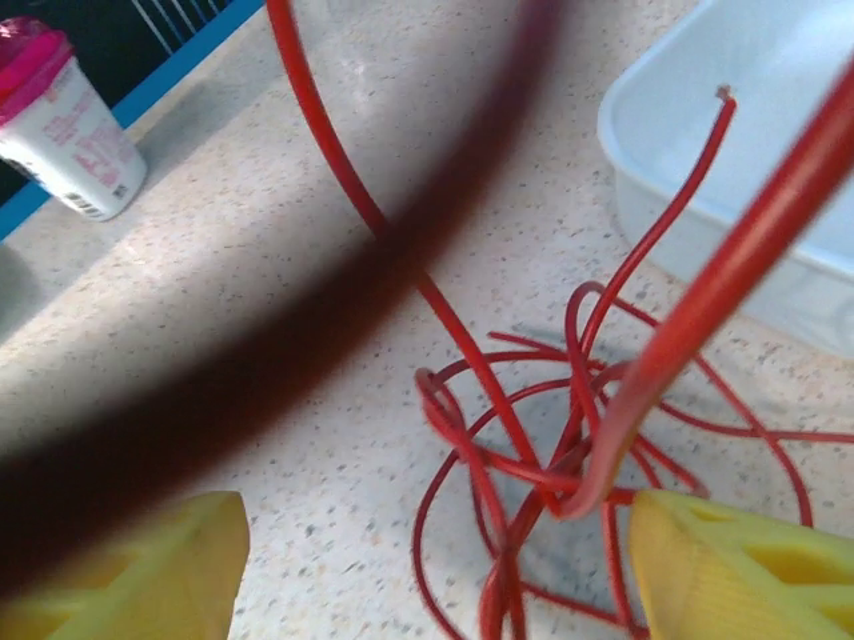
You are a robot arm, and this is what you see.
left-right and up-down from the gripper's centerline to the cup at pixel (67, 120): 235 millimeters left, then 43 millimeters up
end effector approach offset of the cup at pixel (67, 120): 286 millimeters
